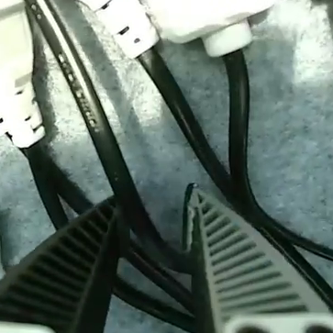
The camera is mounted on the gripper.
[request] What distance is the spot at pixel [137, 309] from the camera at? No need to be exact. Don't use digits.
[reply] six inches
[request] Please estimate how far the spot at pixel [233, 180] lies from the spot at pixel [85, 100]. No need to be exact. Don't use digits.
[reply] two inches
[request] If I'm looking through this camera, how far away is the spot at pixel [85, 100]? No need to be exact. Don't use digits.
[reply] four inches
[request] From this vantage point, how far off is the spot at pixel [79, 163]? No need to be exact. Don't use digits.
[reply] five inches
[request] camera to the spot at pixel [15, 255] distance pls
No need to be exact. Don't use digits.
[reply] six inches
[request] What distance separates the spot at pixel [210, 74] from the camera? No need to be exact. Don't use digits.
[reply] five inches
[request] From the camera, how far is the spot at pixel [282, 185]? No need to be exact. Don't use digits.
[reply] five inches
